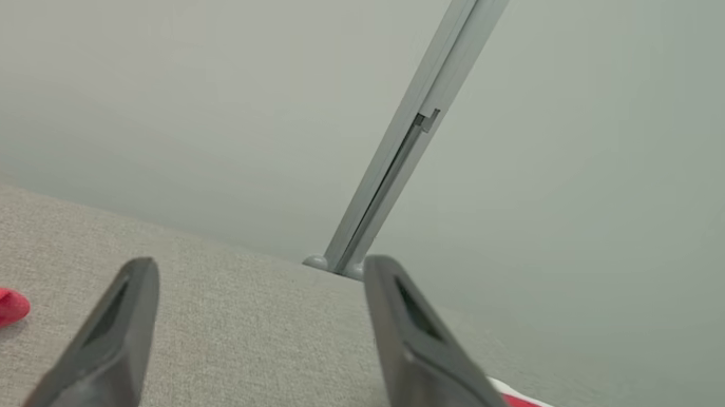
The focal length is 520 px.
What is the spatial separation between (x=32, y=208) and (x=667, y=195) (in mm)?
857

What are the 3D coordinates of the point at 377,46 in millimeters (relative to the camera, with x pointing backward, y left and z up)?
(-649, -15, 193)

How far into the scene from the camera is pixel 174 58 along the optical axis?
1.934 feet

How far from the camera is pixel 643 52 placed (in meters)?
0.740

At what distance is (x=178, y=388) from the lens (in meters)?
0.252

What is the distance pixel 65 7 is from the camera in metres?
0.532

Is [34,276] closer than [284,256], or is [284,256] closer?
[34,276]

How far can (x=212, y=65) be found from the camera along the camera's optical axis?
1.985 ft

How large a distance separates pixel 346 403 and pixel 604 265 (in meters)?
0.708

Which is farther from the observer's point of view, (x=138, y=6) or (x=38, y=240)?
(x=138, y=6)

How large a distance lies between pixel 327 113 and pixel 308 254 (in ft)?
0.704

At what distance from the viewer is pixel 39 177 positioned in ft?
1.997

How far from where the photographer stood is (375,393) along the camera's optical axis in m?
0.323

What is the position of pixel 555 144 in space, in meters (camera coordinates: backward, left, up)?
(-0.778, -0.262, 0.082)

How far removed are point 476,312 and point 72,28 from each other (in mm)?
723

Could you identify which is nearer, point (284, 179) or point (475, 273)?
point (284, 179)

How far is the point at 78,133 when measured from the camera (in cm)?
59.8

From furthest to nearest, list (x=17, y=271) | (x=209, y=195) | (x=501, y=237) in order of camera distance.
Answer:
(x=501, y=237) > (x=209, y=195) > (x=17, y=271)

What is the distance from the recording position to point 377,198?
757 millimetres

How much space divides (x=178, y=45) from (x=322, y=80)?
17.9 cm

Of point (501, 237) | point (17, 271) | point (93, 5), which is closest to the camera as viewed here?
point (17, 271)

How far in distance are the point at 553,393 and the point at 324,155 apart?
389mm

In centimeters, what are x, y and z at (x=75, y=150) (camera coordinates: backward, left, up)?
(-60.6, 36.1, 6.8)
